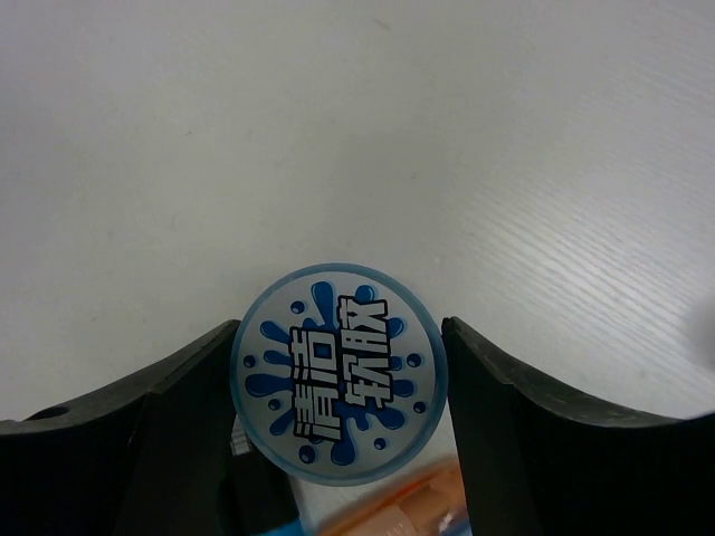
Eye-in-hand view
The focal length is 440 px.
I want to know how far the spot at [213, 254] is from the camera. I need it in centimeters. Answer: about 22.2 cm
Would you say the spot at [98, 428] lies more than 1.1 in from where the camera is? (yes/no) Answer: yes
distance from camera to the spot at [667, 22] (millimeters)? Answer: about 202 mm
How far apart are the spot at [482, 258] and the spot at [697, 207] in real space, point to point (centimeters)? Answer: about 9.6 cm
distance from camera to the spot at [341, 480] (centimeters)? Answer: about 12.6 cm
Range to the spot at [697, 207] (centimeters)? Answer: about 19.3 cm
